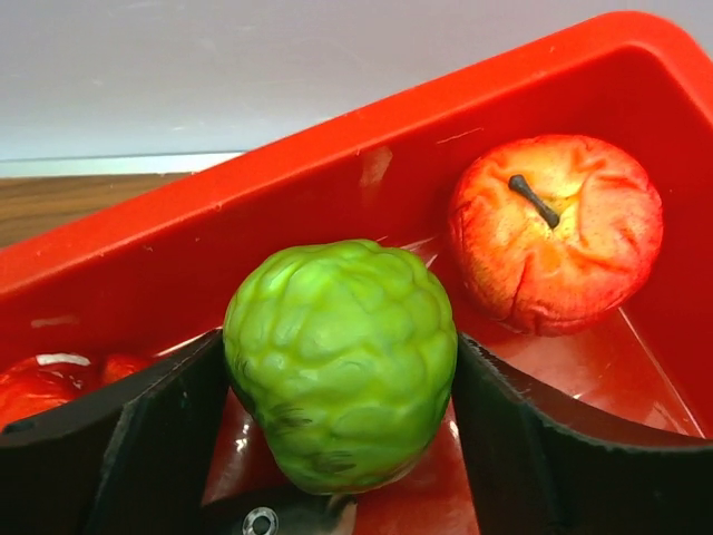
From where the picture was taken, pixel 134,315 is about 14.1 centimeters away.
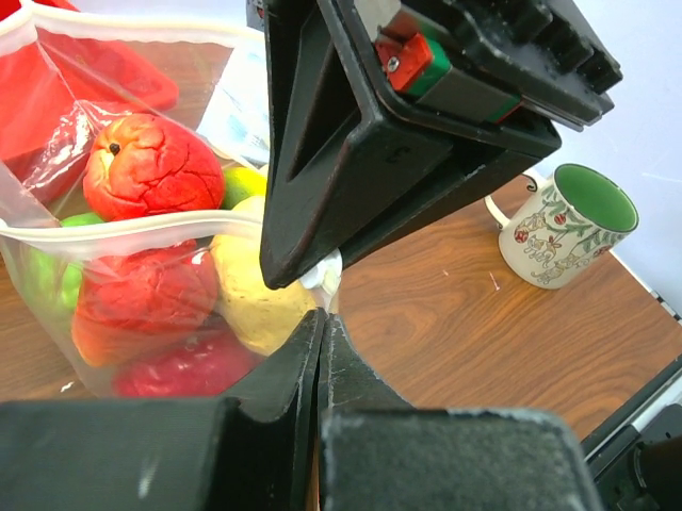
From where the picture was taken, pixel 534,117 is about 9.1 centimeters away.
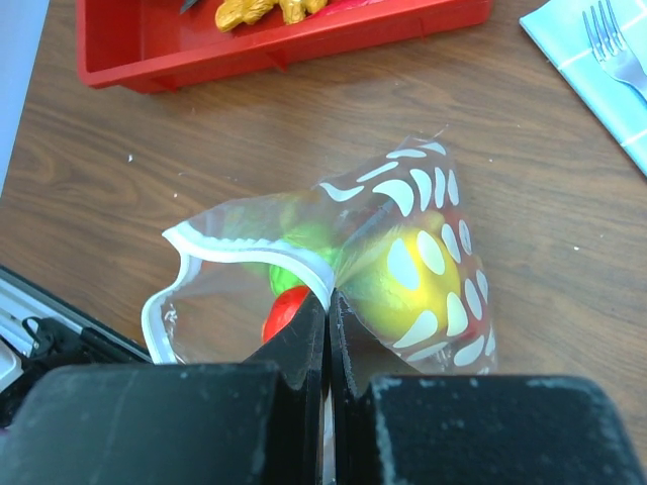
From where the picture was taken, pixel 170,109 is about 48.5 centimeters away.
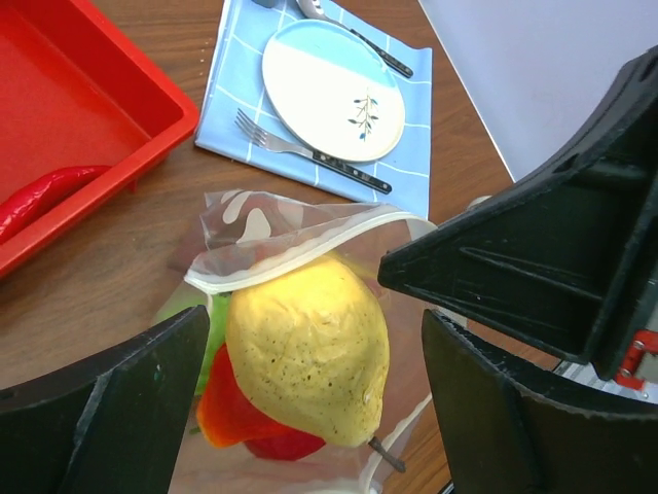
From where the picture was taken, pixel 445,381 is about 11.6 centimeters away.
